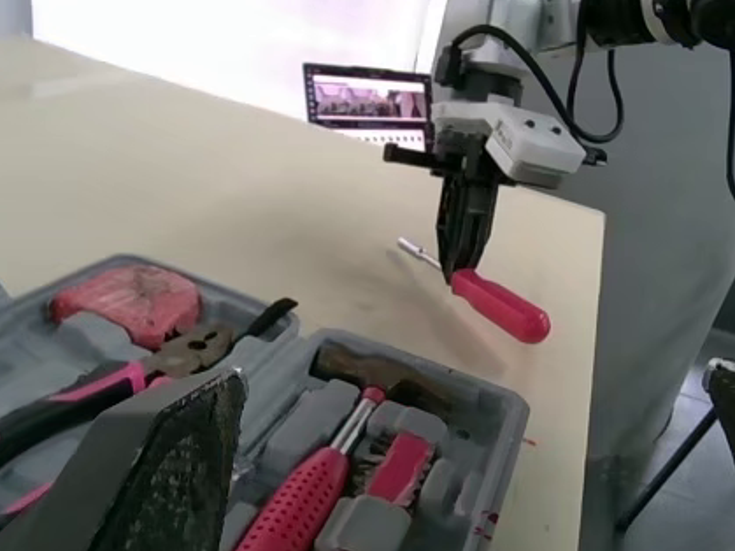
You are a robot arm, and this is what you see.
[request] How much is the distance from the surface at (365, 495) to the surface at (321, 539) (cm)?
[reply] 2.4 centimeters
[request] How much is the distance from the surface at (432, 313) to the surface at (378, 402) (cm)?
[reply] 12.5 centimeters
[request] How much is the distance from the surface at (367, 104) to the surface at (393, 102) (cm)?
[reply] 5.1 centimeters
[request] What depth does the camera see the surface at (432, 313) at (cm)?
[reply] 42.3 centimeters
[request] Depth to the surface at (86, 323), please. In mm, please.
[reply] 319 millimeters
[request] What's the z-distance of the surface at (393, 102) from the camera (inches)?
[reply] 44.3 inches
